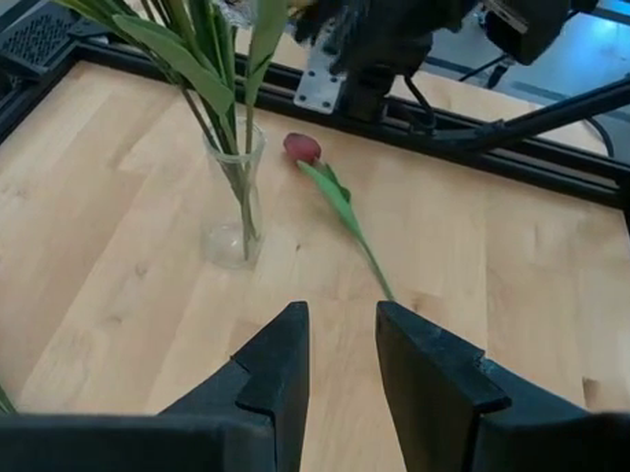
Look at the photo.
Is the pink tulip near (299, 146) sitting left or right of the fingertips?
Left, judging by the image.
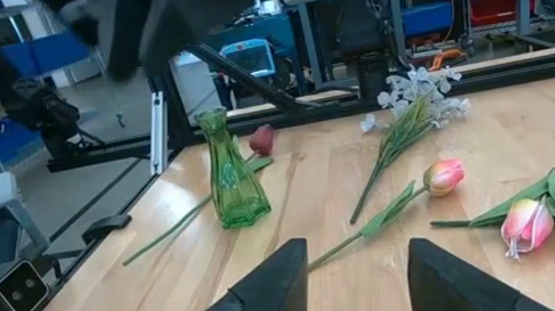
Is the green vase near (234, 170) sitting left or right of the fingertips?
Left, judging by the image.
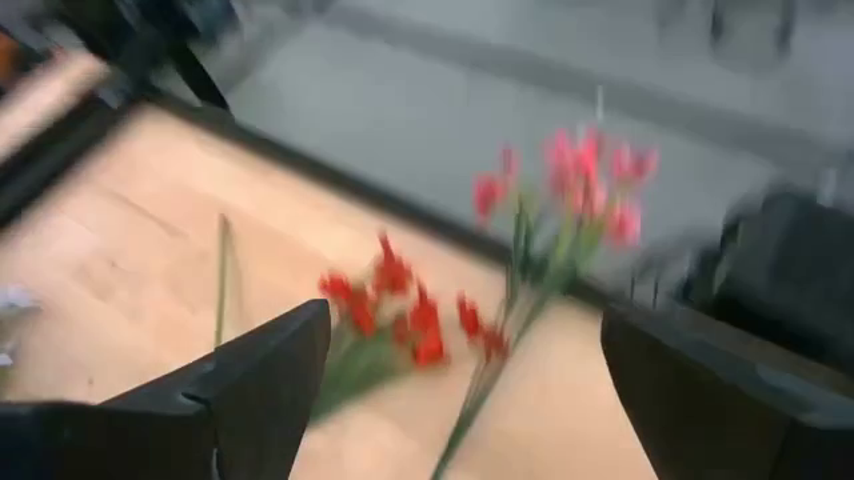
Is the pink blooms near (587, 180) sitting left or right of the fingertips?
Right, judging by the image.
